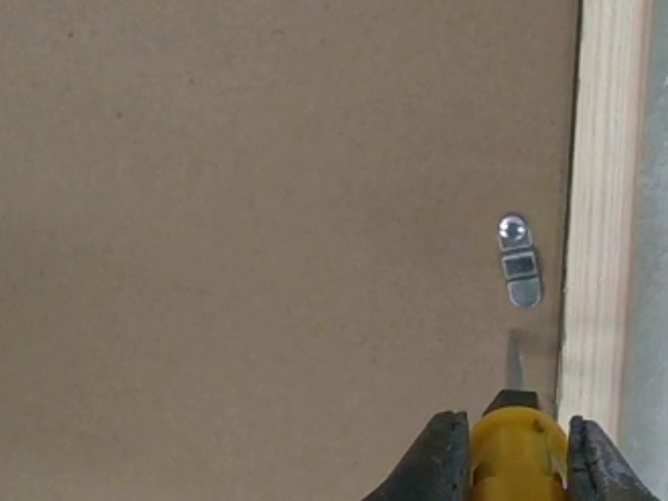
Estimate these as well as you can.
Which sits closer to the camera, pixel (524, 408) or pixel (532, 224), in this frame?
pixel (524, 408)
How far is pixel (563, 41) from where the picture was taken in centimetres? Roughly is fine.
20 cm
What's the straight distance from pixel (443, 404) over to pixel (624, 96) in centimetres? Roughly is fine.
9 cm
